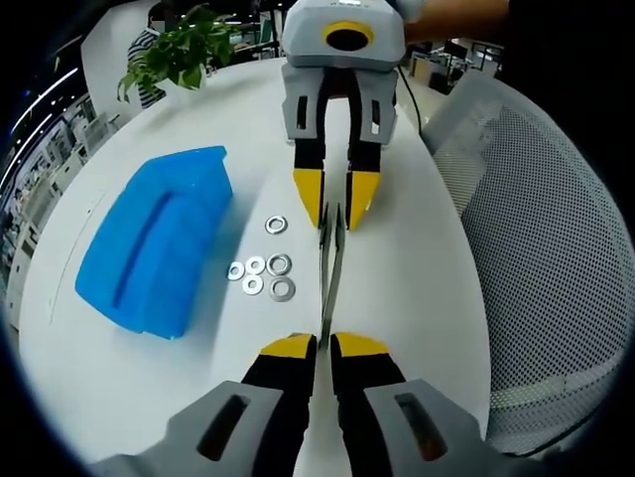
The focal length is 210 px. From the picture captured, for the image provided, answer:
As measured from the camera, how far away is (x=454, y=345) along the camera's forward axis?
0.115 metres

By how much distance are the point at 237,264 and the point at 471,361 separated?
7.74 inches

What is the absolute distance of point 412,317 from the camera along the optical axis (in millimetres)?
131

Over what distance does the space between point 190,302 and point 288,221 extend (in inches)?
4.23

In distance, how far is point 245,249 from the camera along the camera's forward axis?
0.164 m

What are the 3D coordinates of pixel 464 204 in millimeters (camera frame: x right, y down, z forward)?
(185, -46, 224)

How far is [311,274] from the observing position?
151 millimetres

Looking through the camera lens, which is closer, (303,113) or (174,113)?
(303,113)

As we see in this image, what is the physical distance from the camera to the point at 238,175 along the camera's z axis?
0.726 feet

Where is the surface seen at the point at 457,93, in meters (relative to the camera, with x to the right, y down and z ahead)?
(0.210, -0.224, 0.213)

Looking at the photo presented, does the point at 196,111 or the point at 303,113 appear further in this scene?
the point at 196,111

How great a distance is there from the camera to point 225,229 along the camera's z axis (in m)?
0.176

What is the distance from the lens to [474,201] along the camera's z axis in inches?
8.17

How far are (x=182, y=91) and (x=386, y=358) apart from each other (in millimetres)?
757

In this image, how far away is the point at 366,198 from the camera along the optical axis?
150mm

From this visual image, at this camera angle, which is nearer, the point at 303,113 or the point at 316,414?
the point at 316,414

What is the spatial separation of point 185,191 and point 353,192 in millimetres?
192
